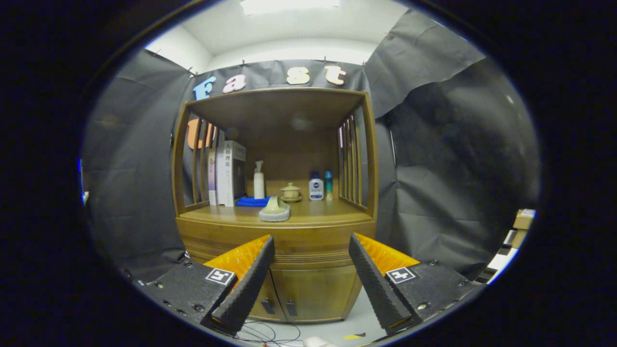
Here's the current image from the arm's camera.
Question: the depth at the countertop stand books at (226,173)?
(A) 49 centimetres
(B) 74 centimetres
Answer: (A)

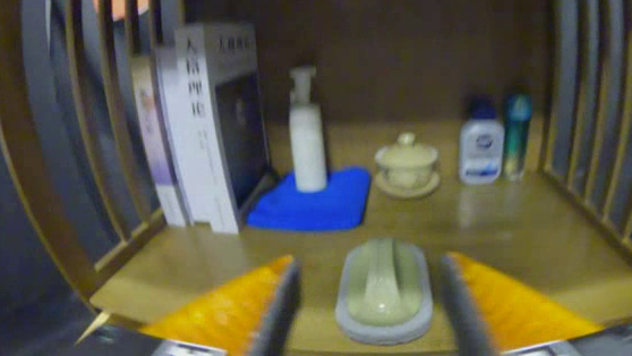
Question: the depth at the spot at (514,231)?
(A) 37 centimetres
(B) 63 centimetres
(C) 21 centimetres
(D) 12 centimetres
Answer: (A)

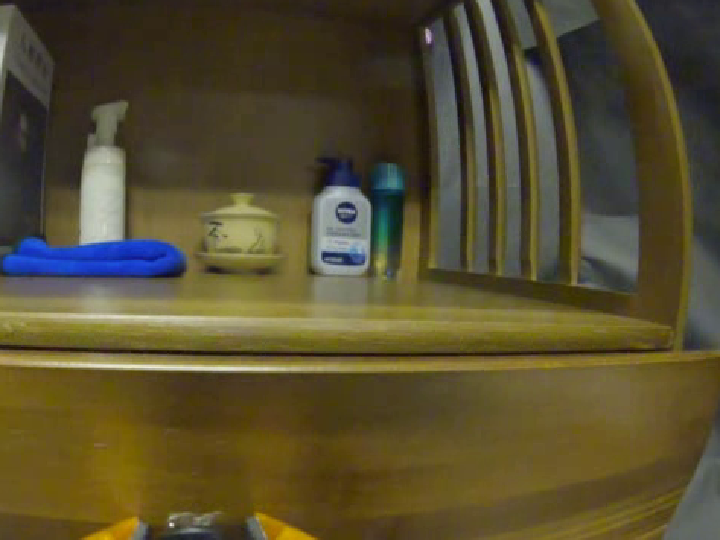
Question: the depth at the drawer at (192,458)?
(A) 13 centimetres
(B) 25 centimetres
Answer: (A)

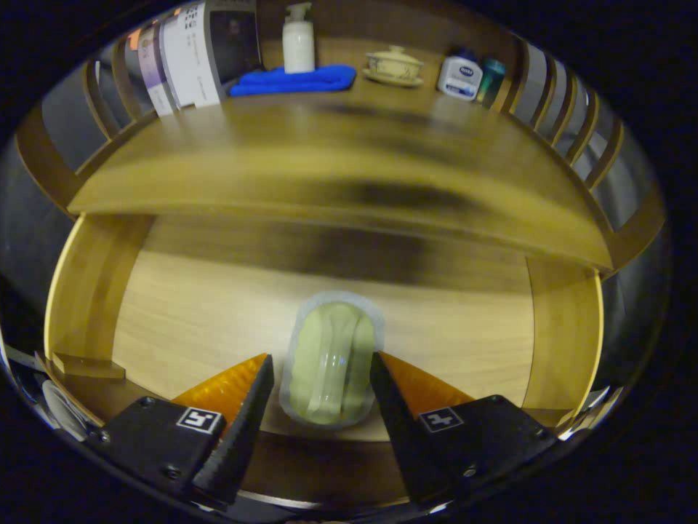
Question: the depth at the pulled-out drawer at (203,320)?
(A) 17 centimetres
(B) 8 centimetres
Answer: (A)

